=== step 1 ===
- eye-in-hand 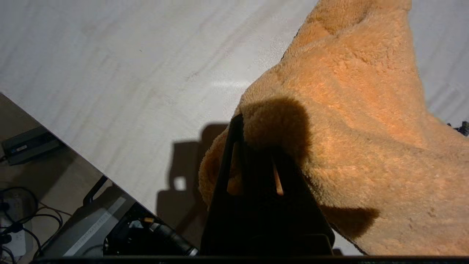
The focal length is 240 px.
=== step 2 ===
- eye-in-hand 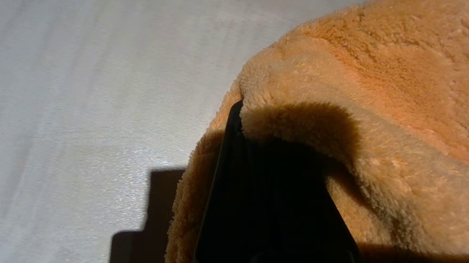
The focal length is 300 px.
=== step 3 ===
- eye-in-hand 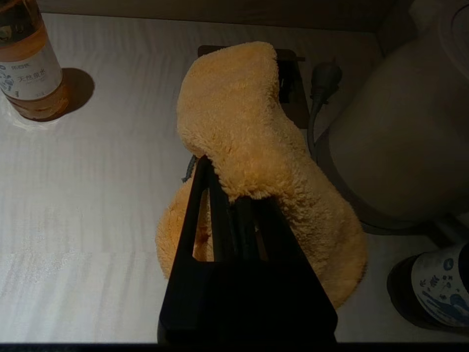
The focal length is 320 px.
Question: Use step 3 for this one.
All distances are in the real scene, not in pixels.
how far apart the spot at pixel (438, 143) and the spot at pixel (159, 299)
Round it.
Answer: Around 0.26 meters

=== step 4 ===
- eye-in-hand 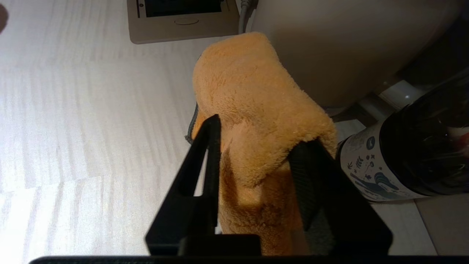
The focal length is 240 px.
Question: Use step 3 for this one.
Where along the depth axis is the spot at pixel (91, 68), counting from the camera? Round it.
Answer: Around 0.39 meters

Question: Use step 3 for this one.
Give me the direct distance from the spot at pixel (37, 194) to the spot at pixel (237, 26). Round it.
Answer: Around 0.36 meters

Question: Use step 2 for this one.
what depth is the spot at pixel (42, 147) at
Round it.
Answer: Around 0.16 meters

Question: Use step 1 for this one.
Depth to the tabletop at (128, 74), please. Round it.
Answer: Around 0.17 meters

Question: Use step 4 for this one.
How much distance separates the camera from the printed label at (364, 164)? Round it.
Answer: Around 0.18 meters

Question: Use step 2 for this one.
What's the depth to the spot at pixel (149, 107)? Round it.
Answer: Around 0.16 meters

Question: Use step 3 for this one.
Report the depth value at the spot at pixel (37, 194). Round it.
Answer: Around 0.31 meters

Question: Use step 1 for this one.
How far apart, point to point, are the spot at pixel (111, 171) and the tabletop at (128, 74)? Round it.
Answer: Around 0.07 meters

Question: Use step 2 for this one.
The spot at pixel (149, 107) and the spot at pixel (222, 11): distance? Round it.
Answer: Around 0.07 meters

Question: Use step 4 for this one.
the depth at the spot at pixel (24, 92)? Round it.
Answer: Around 0.24 meters

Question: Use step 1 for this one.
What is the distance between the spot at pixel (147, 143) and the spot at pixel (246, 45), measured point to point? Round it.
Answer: Around 0.10 meters

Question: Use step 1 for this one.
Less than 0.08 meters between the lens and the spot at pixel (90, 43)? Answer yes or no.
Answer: No

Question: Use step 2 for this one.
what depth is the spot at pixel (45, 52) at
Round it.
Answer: Around 0.16 meters

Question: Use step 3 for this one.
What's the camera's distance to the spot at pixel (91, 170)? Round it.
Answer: Around 0.33 meters

